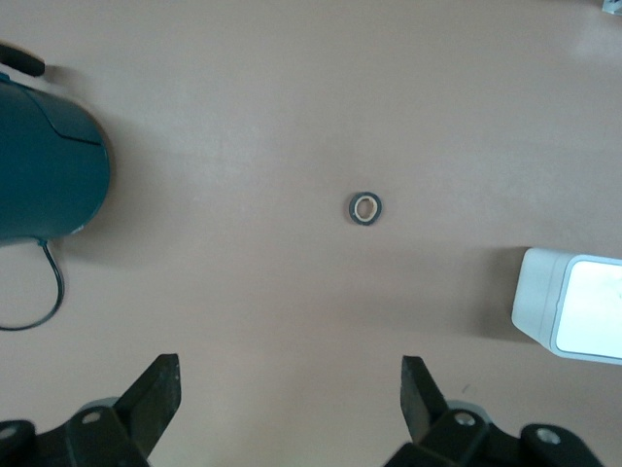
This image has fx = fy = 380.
(1) Of the spot located at (x=573, y=301) and the surface at (x=500, y=145), which sits deeper in the scene?
Solution: surface at (x=500, y=145)
(2) Does the surface at (x=74, y=343) fall at a range of less than 0.3 meters from the camera?
Solution: no
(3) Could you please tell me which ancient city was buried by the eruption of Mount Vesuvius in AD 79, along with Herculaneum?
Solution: The city was Pompeii.
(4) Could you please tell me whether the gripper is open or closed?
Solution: It is open.
(5) What's the camera depth reading for the tape roll located at (x=366, y=206)? Measure in metres. Digits only.
Solution: 0.622
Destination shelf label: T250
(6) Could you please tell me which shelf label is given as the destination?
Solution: The destination shelf label is T250.
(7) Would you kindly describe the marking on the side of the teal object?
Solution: A thin, dark, curving line.
(8) what depth is the surface at (x=198, y=72) at
Measure in metres. Digits only.
Solution: 0.595
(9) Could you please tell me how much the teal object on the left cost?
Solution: I'm sorry, but I can't tell its price from the photo.
